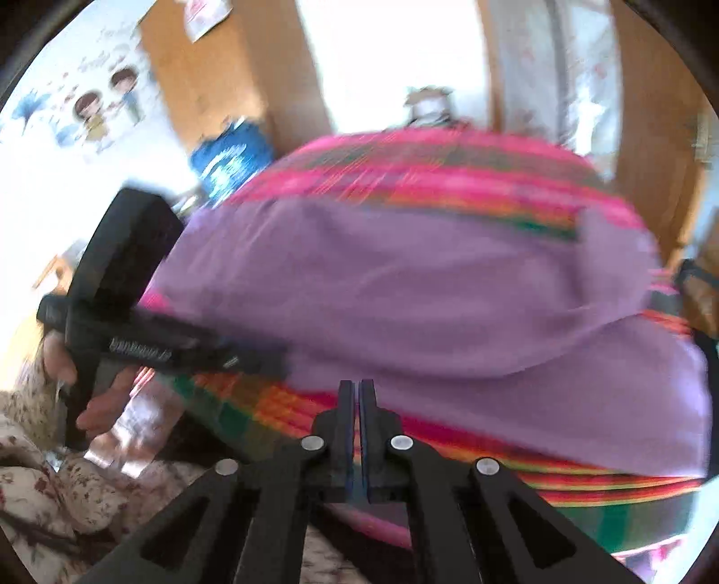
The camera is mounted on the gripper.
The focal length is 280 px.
Seen from the camera, the spot at (242, 426) lies at a depth of 177 mm.
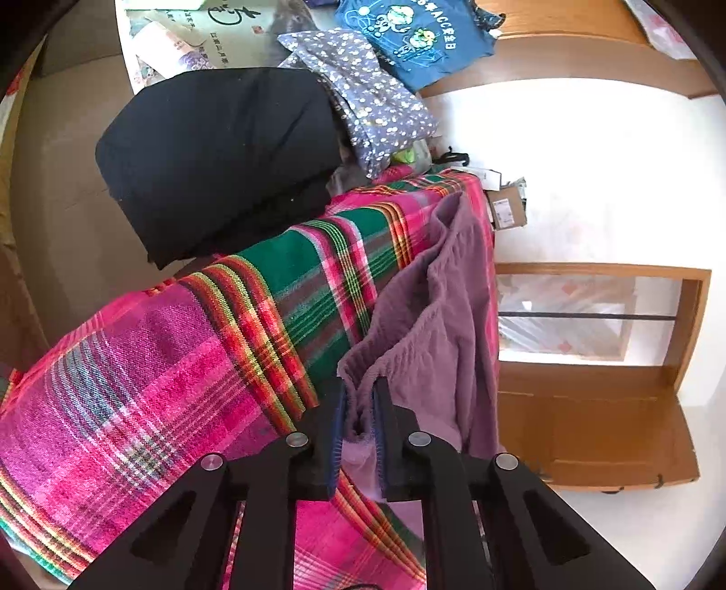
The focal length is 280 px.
Seen from the camera, the spot at (190, 408) lies at a depth of 87 mm.
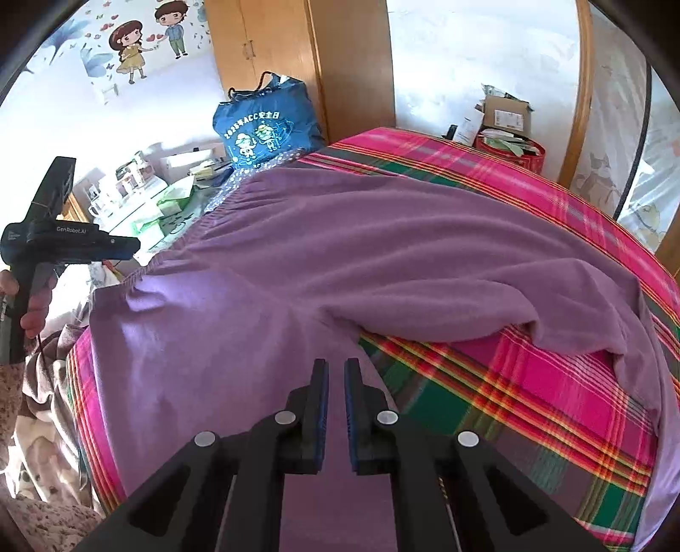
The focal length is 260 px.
Seen from the camera, the spot at (372, 440) lies at a depth of 70 mm.
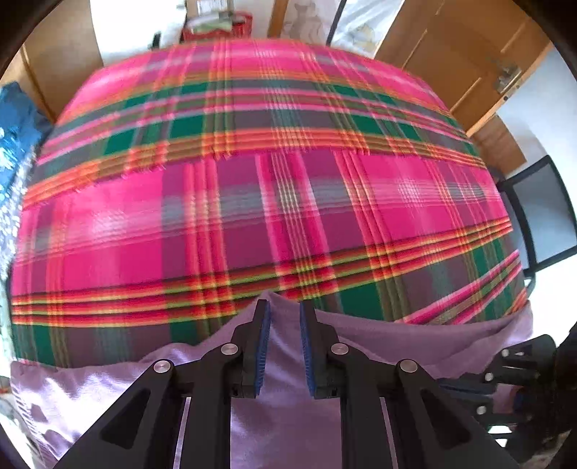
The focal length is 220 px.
Seen from the camera, the spot at (160, 272) lies at a depth of 133 mm.
